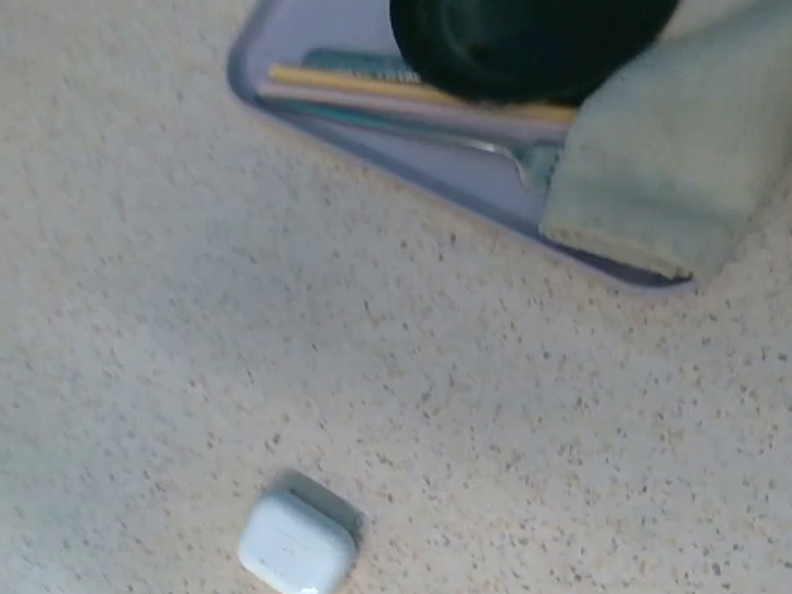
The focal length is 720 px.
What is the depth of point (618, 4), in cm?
35.2
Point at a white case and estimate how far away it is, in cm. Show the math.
Pixel: (298, 543)
Endpoints: (248, 516), (342, 580)
Size in pixels = √((342 − 248)² + (580 − 516)²) = 114 px
True size ≈ 5.7 cm
Distance from the camera = focal length × true size ÷ size in pixels = 720 × 5.7 ÷ 114 = 36.0 cm
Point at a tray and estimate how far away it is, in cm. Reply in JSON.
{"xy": [265, 59], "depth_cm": 43.0}
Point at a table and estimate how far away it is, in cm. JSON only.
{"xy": [702, 497], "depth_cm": 31.8}
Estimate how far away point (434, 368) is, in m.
0.369
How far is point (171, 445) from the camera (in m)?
0.411
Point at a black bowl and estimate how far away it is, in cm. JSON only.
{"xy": [537, 10], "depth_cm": 36.9}
